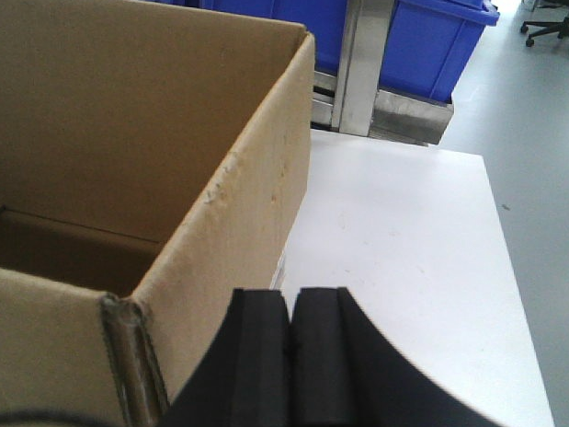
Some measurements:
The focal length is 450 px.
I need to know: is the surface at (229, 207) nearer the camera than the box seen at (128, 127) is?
yes
